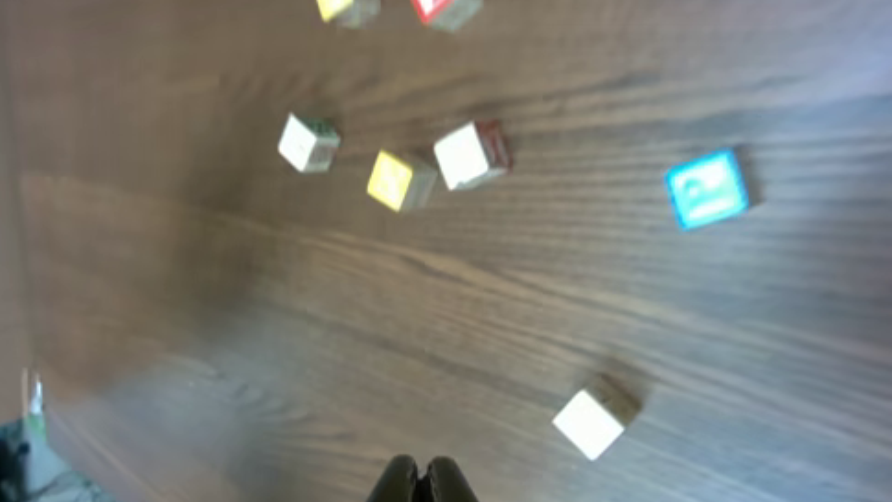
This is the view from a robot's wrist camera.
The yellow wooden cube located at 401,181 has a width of 40 mm.
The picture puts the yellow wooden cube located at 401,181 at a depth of 383 mm.
